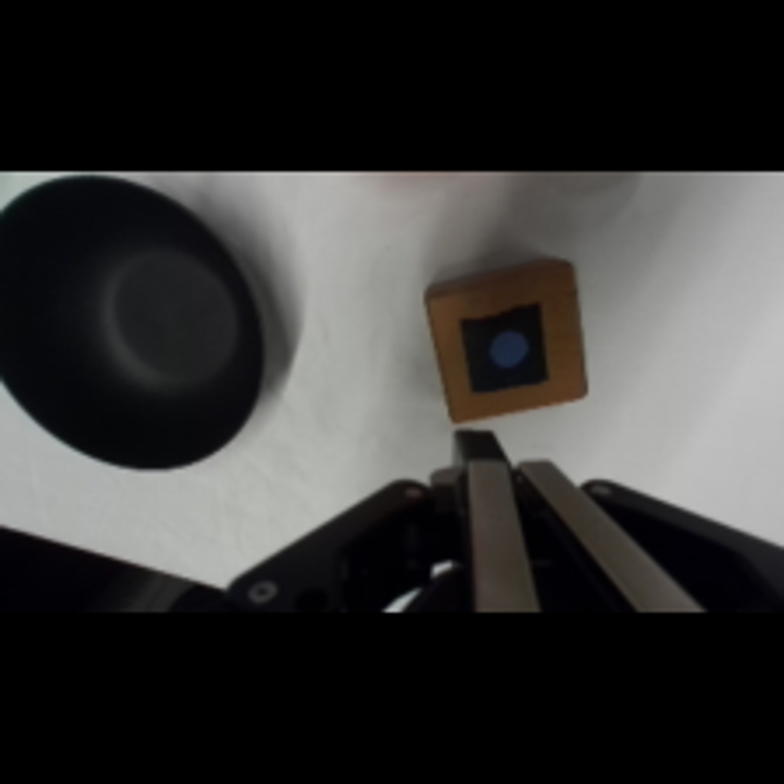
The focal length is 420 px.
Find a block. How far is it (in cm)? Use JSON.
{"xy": [509, 341], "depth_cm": 24.3}
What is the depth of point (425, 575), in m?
0.113
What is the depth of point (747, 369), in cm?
28.4
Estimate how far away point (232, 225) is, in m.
0.277
